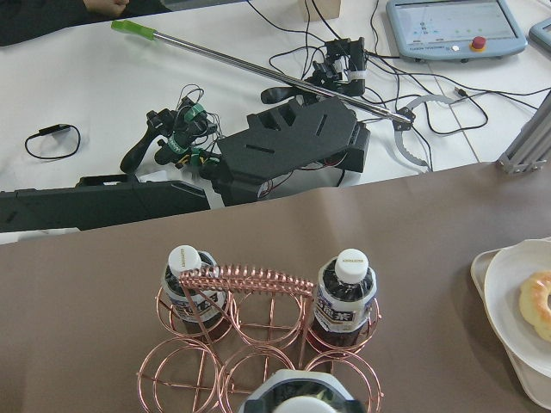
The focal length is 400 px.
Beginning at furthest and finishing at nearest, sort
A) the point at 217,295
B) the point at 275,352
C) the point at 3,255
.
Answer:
the point at 3,255, the point at 275,352, the point at 217,295

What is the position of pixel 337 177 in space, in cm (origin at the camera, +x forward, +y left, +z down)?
(80.8, -12.3, -6.3)

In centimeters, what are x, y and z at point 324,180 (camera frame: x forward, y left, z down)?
(80.5, -9.7, -5.8)

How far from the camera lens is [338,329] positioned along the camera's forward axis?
446 mm

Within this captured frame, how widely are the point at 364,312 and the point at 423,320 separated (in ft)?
0.612

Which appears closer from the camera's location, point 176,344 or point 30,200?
point 176,344

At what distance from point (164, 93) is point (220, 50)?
7.57 inches

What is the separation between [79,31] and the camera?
41.65 inches

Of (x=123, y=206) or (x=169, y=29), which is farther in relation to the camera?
(x=169, y=29)

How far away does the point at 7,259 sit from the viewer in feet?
2.077

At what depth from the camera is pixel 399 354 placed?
0.545 metres

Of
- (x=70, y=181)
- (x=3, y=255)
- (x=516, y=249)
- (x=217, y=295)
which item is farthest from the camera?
(x=70, y=181)

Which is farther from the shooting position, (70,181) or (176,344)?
(70,181)

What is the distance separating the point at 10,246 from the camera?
2.112 feet

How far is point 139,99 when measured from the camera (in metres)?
0.931

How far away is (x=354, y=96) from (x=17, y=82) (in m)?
0.812

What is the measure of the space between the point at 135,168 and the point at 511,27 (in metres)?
0.932

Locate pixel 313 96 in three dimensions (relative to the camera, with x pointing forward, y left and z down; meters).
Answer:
(0.871, -0.082, -0.244)

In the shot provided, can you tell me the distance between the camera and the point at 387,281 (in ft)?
1.952

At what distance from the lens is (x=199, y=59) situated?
3.246ft

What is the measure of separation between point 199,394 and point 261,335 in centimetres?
11.0

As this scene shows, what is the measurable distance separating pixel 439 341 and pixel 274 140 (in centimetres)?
40.6

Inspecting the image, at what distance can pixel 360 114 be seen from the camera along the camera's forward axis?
2.906 ft
